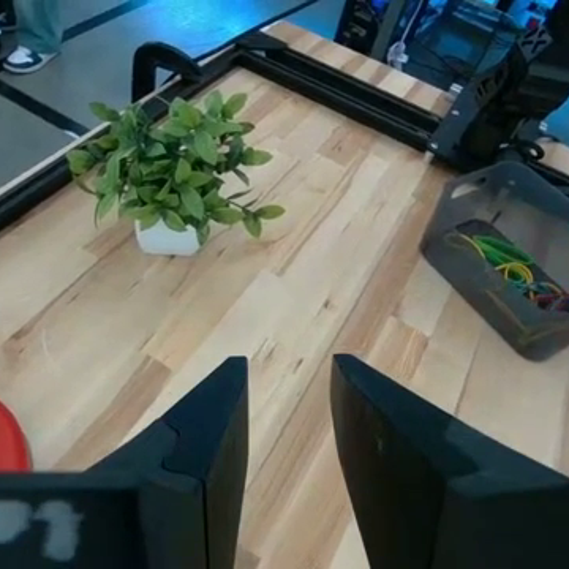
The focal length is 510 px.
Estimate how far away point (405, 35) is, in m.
2.215
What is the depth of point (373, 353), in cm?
48.0
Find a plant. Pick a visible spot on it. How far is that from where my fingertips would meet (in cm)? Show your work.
Where the fingertips would meet: pixel (295, 379), depth ~ 11.0 cm
Plant: pixel (162, 163), depth ~ 39.5 cm
Ahead = object depth - fingertip depth = 39.5 - 11.0 = 28.5 cm
Right of the fingertips ~ -7.6 cm
Down from the fingertips ~ -11.6 cm
Distance = sqrt(ahead**2 + right**2 + down**2) = sqrt(28.5**2 + (-7.6)**2 + (-11.6)**2) = 31.7 cm
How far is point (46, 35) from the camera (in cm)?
216.4
